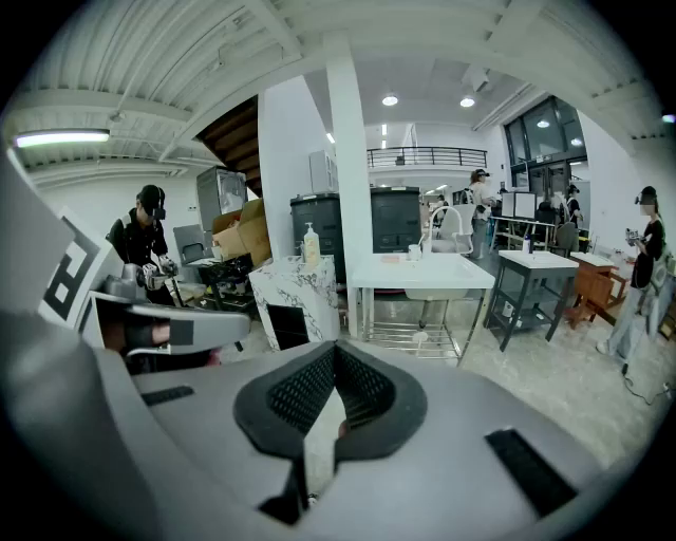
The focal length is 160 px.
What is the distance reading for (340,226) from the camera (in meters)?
1.52

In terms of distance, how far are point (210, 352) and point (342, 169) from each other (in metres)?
1.21

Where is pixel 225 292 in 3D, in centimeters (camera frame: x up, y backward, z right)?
(-31.8, -163.1, -131.7)

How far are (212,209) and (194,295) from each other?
4.314ft

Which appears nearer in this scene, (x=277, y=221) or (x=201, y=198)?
(x=277, y=221)

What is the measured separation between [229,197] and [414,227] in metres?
2.35

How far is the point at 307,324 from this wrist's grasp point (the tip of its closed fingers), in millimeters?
919

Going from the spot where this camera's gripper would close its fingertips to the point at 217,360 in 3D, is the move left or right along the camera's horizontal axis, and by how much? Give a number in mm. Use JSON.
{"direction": "left", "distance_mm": 111}

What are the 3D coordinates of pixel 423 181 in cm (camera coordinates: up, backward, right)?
(329.1, -539.4, 333.8)

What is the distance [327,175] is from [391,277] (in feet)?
7.45

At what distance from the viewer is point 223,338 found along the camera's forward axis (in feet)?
0.36

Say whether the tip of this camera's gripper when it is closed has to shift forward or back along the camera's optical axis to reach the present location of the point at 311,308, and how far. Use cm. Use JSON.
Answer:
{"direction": "forward", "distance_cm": 79.7}

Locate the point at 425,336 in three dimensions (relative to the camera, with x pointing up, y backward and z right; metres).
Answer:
(-0.486, -0.951, 0.593)

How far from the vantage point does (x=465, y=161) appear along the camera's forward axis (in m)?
4.55

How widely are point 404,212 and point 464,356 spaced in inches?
47.52

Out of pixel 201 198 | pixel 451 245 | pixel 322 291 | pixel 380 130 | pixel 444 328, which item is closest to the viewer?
pixel 322 291

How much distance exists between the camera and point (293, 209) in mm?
1545

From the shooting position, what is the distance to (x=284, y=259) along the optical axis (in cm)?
131.1

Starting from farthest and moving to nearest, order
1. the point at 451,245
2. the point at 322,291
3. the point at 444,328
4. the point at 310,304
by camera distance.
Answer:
the point at 451,245
the point at 444,328
the point at 322,291
the point at 310,304

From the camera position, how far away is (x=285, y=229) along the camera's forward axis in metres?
1.73

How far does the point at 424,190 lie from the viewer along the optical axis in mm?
5513

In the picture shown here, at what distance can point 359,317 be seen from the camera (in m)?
0.84

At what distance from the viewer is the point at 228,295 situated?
162.7cm

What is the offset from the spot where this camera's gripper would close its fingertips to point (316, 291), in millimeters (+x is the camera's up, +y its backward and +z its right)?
(-95, -788, -116)

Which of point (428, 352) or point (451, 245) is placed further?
point (451, 245)

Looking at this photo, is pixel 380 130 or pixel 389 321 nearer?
pixel 389 321

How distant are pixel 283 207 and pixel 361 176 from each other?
1021 mm
